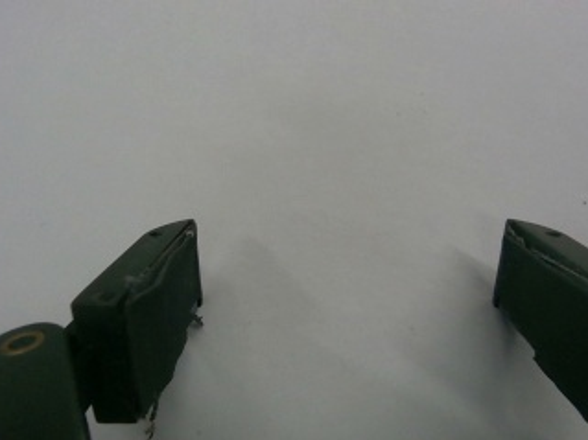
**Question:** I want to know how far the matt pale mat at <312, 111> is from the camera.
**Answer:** 13.6 centimeters.

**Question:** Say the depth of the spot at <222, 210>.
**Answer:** 11.9 centimeters.

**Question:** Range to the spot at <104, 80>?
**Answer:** 14.8 centimeters.

